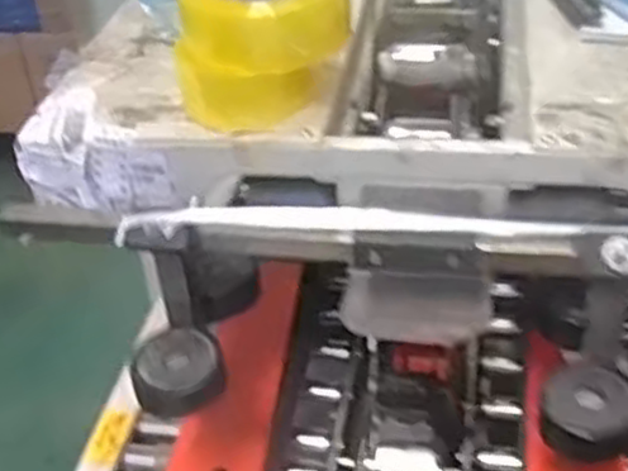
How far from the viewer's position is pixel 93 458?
1.037 m

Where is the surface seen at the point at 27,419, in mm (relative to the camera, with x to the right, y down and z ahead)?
(-523, 336, 1702)

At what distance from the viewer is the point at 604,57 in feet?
2.620

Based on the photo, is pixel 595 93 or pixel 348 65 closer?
pixel 595 93

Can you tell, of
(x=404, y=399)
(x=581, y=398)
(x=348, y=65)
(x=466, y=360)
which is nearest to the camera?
(x=581, y=398)

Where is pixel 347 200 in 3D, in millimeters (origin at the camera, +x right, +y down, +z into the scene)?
(27, -28, 748)

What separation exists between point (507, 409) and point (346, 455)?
181mm

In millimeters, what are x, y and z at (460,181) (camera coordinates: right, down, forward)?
(115, -42, 730)

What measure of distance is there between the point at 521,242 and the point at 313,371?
0.520 meters

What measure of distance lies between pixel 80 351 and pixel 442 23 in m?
1.070

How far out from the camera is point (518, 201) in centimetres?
72.7

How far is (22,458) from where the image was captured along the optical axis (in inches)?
66.52

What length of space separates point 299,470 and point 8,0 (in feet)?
5.178

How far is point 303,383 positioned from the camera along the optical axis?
1051mm

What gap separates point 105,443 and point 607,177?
2.076 feet

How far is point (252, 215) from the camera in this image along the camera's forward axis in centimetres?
71.9

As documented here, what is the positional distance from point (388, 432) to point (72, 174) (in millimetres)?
452

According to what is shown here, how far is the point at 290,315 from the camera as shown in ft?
3.452

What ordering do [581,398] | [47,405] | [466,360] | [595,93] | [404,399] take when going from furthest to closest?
[47,405], [466,360], [404,399], [595,93], [581,398]

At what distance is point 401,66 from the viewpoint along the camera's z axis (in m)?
0.812

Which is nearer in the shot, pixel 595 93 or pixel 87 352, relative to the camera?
pixel 595 93

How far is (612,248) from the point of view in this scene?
0.661 meters

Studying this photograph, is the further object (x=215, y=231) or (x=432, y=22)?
(x=432, y=22)
